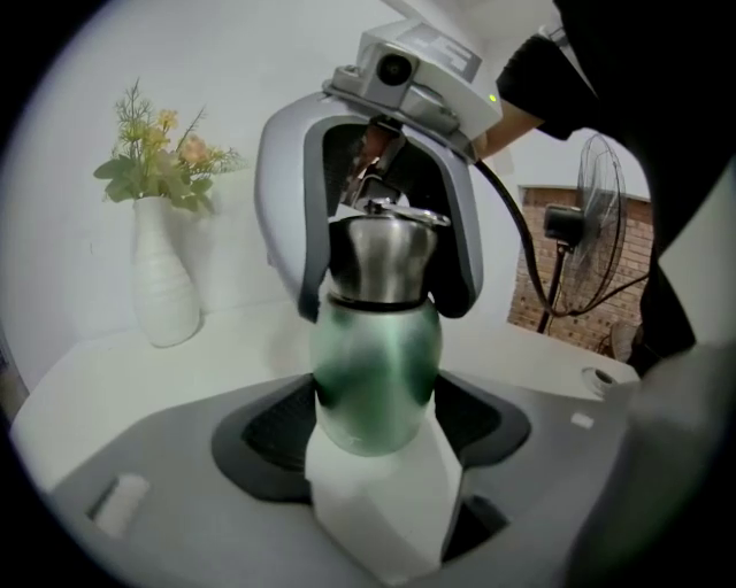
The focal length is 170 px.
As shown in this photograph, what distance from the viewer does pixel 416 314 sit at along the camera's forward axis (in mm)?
68

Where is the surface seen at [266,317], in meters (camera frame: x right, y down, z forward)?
(-0.184, 0.045, 0.280)

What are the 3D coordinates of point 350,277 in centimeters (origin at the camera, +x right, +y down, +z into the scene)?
(-0.7, -0.6, 6.5)

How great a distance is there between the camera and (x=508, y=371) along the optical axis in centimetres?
18.0

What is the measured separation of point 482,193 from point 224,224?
1.22 metres

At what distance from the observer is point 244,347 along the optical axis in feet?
0.65

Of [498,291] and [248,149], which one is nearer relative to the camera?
[248,149]

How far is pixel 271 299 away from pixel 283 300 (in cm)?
2.6

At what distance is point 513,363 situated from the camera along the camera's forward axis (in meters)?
0.19

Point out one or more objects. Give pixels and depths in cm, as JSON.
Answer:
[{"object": "travel cup", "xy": [376, 356], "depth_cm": 6.5}]

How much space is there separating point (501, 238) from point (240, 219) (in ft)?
4.91

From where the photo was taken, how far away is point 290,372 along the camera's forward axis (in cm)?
17.2

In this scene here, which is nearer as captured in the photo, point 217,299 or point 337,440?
point 337,440

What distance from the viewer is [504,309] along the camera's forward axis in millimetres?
1378

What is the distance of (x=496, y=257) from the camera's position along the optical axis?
42.82 inches

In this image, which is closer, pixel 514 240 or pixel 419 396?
pixel 419 396

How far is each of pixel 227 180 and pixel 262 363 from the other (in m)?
0.33

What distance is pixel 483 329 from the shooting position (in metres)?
0.28
